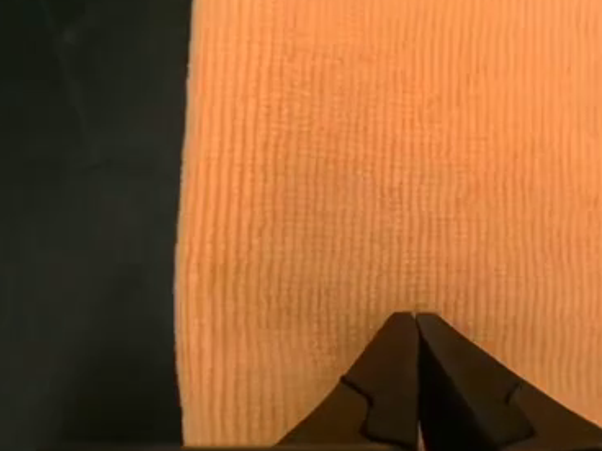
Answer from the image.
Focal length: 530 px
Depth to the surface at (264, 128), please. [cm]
11.3 cm
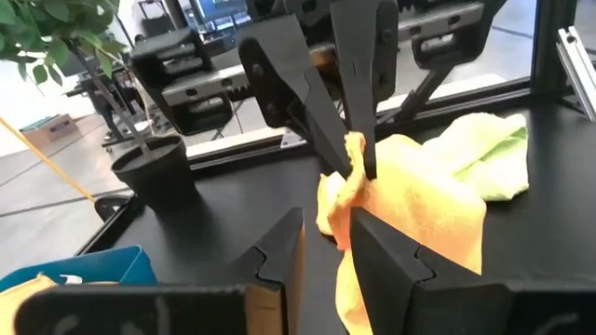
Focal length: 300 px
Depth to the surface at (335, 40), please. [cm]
13.7 cm
